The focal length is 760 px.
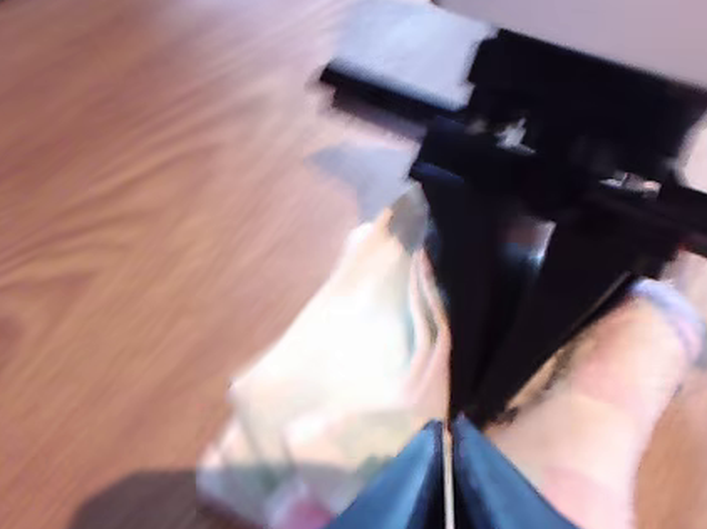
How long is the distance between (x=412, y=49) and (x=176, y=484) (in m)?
0.218

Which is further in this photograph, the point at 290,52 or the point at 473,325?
the point at 290,52

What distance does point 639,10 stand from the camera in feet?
0.428

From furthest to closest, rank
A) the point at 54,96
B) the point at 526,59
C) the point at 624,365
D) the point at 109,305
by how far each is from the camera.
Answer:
the point at 54,96
the point at 109,305
the point at 624,365
the point at 526,59

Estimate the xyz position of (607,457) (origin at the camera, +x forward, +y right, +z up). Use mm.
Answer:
(224, 77, -59)

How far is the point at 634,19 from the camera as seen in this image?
13.2 centimetres

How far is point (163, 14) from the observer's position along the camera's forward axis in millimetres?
363

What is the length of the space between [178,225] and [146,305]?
1.42 inches

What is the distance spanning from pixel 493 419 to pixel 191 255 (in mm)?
127

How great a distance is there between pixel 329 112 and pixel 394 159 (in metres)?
0.038

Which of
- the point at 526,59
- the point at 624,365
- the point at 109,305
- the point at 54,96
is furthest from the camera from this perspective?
the point at 54,96

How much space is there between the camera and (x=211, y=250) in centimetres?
29.0

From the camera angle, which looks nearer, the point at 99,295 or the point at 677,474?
the point at 677,474

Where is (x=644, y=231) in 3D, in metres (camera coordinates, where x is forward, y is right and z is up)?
(0.197, 0.078, 0.009)

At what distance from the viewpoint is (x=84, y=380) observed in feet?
0.855

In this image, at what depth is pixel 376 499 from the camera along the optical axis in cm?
10.1

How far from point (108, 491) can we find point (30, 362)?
0.180 feet

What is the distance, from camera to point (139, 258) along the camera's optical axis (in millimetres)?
288

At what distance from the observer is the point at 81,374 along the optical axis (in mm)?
262

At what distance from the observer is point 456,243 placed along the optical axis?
0.227 m

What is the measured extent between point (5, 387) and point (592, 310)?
19.0cm

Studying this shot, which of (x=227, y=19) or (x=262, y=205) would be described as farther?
(x=227, y=19)

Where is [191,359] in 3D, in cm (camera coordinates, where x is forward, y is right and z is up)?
(26.5, -5.5, -3.2)
